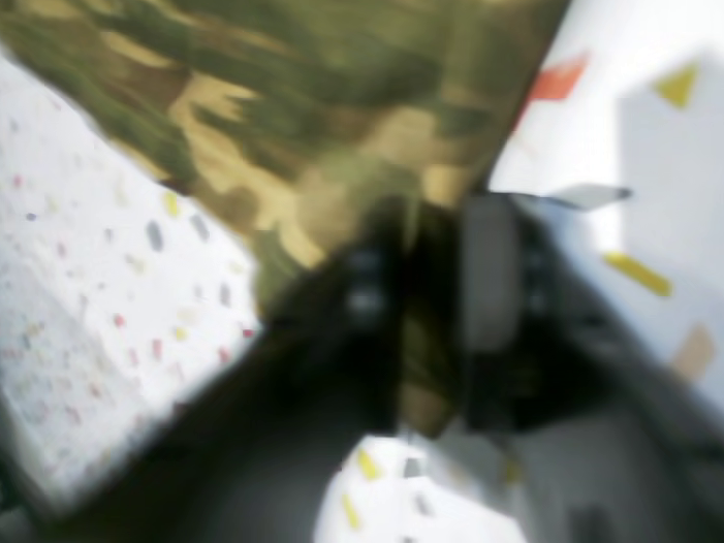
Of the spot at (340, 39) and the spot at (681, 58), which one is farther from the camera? The spot at (340, 39).
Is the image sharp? No, it is quite blurry, especially around the dark gripper in the foreground.
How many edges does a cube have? Twelve edges.
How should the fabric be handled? Pinch an edge and lift gently.
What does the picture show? A dark gripper is at a piece of camouflage-patterned fabric above a white surface with colorful speckles.
